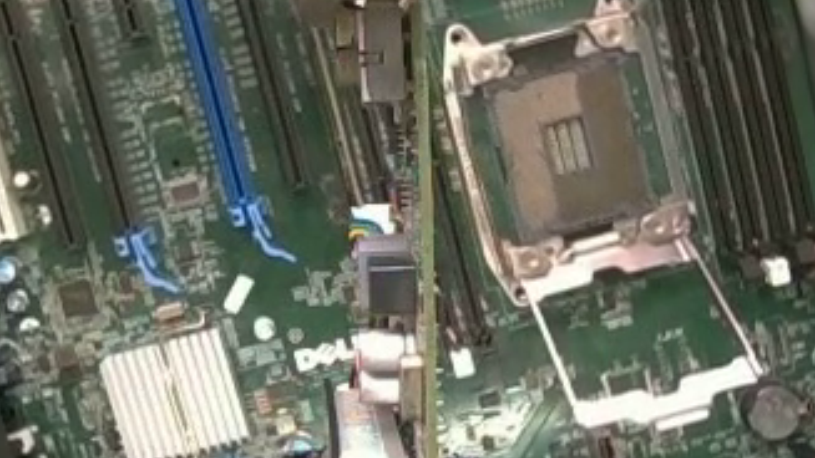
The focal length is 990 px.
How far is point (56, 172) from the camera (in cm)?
34.2
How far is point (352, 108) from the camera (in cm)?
34.3
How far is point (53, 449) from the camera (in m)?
0.352
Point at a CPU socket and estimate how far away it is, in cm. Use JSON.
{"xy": [559, 123], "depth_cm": 34.6}
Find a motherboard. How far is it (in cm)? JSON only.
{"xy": [155, 175], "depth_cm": 34.5}
